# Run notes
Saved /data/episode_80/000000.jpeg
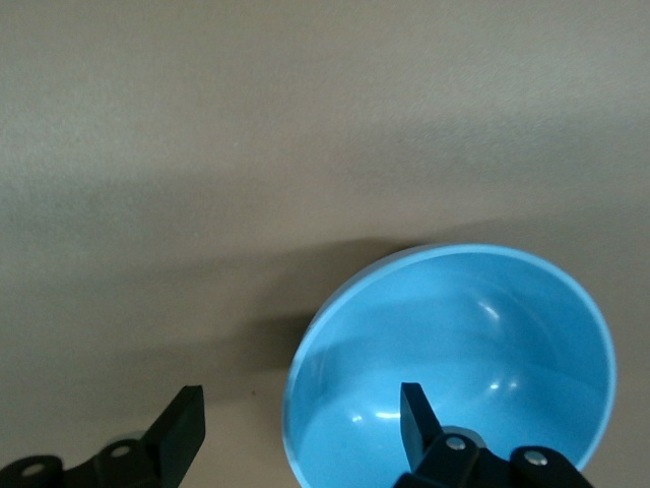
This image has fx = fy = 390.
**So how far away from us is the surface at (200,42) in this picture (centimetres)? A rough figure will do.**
16 centimeters

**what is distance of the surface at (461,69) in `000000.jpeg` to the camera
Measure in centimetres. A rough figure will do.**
18 centimeters

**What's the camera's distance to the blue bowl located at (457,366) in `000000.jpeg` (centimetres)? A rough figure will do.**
19 centimeters

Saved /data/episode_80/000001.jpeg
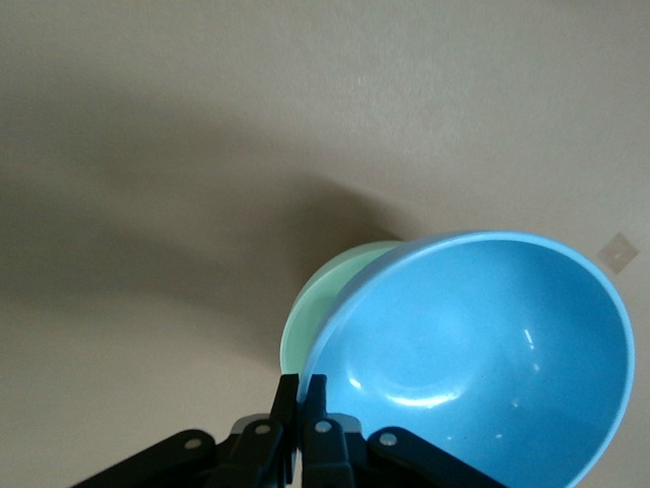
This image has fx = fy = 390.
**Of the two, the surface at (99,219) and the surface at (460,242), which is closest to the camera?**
the surface at (460,242)

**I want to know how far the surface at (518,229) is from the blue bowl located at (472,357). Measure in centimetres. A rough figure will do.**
14 centimeters

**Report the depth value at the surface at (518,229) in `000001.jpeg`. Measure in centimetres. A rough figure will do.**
29 centimeters

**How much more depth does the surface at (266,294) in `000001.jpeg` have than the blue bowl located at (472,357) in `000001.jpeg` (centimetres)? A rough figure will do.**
9 centimeters

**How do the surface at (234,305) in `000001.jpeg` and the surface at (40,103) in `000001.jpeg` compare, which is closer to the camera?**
the surface at (40,103) in `000001.jpeg`

